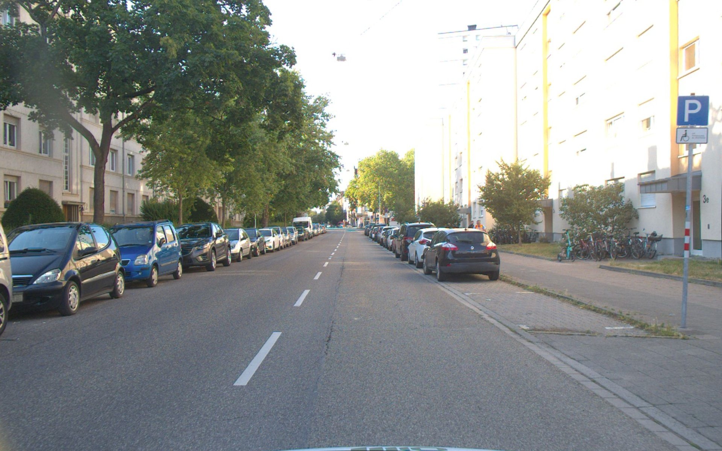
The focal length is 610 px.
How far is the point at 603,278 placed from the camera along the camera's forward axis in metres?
16.5

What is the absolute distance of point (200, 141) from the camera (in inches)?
1320

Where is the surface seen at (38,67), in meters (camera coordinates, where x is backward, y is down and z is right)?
(-19.03, -4.60, -10.30)

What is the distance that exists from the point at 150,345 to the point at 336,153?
66.1 meters

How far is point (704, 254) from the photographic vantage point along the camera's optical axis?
793 inches

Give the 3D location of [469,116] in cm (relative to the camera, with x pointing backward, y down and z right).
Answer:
(-5991, -995, 1007)

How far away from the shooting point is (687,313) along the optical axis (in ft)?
32.4

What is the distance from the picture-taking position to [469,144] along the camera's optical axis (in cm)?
5988

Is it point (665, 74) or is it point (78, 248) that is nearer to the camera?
point (78, 248)

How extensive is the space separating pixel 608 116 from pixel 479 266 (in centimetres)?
1549

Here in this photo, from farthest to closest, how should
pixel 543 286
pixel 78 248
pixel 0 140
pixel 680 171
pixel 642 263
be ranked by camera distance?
pixel 0 140 > pixel 680 171 > pixel 642 263 > pixel 543 286 > pixel 78 248

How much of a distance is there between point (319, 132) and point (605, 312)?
62575mm

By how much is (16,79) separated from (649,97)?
23625mm

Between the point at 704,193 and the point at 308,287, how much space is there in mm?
13739

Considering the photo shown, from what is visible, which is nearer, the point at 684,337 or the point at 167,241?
the point at 684,337

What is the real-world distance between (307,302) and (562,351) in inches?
238

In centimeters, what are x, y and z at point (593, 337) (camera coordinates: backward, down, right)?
(-836, 152, 312)

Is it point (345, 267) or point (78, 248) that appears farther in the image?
point (345, 267)

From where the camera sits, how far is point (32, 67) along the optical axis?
61.9 ft

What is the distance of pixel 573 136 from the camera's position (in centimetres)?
3426

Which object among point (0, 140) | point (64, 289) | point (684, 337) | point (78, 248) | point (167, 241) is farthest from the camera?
point (0, 140)

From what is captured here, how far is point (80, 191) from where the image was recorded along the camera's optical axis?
40.4m

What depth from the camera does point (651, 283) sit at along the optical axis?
14.8 metres
